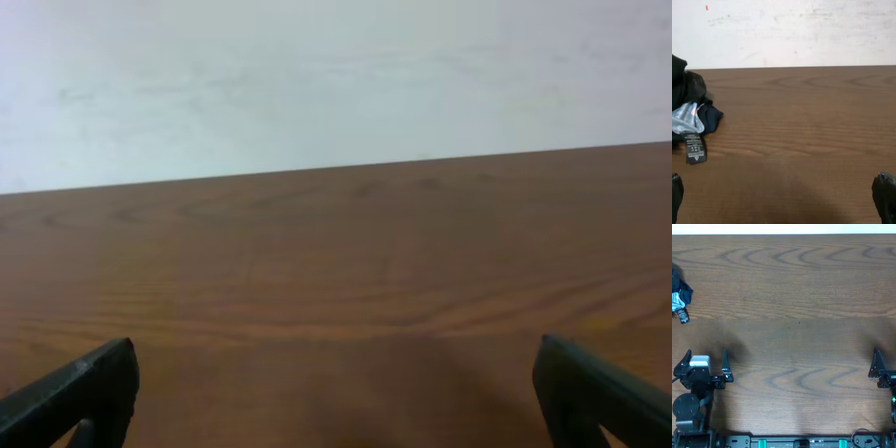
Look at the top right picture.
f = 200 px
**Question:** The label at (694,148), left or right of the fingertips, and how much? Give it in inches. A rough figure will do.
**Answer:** 5 left

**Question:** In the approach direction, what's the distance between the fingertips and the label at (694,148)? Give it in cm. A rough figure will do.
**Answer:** 18

